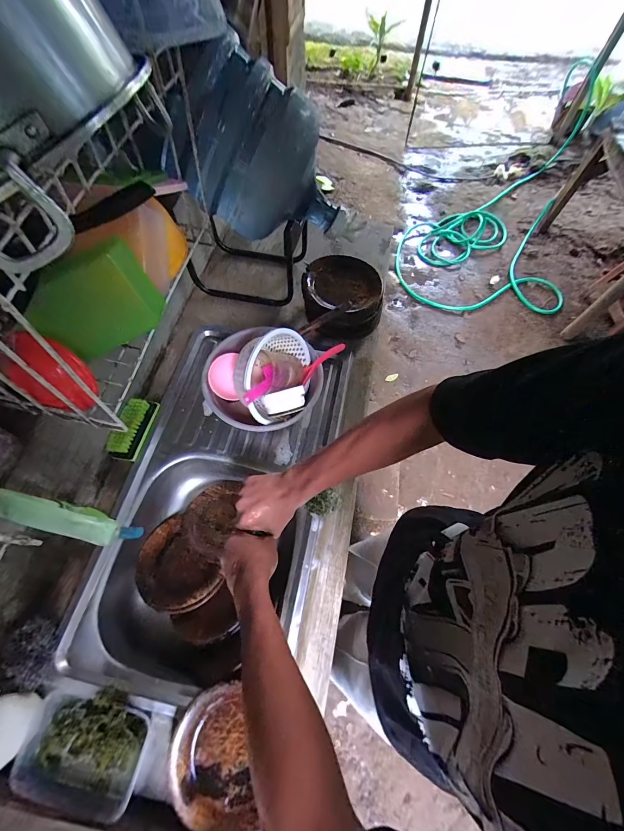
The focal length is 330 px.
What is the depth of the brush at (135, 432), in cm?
69.6
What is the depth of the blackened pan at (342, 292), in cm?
80.0
